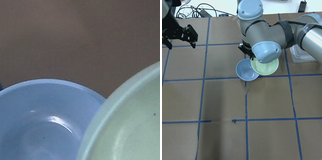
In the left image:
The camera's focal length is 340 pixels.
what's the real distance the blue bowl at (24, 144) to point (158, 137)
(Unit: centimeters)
13.1cm.
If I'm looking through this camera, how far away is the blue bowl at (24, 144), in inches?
11.0in.
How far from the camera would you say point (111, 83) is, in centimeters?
29.9cm.
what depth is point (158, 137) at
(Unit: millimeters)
185mm.
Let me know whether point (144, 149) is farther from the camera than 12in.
No.
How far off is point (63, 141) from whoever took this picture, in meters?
0.283m.
